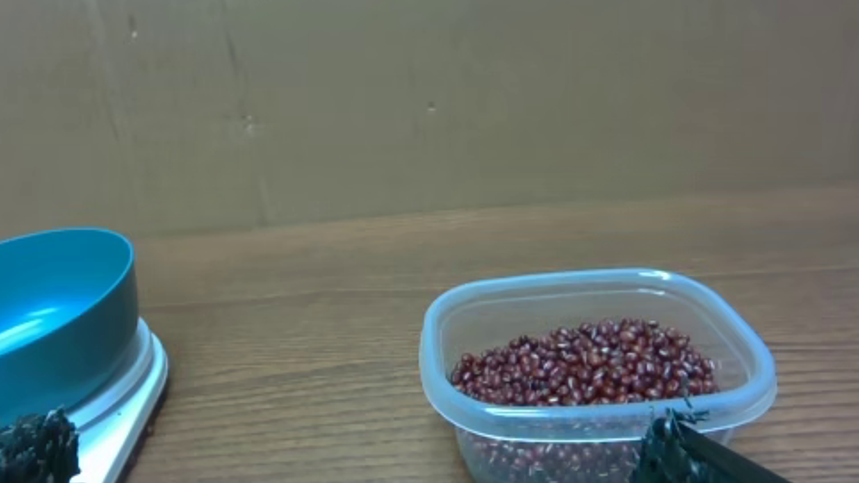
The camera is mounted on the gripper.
What is the fingertip distance to the blue bowl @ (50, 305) in millimeters? Tell me briefly.
=> Looks like 407mm.
I need to line up with the white scale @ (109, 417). How far sideways in millimeters? Tell me briefly.
=> It comes to 155mm to the left.
What advance is still needed to bring the fingertips level with the white scale in millimeters? Tell me briefly.
=> Still 201mm.
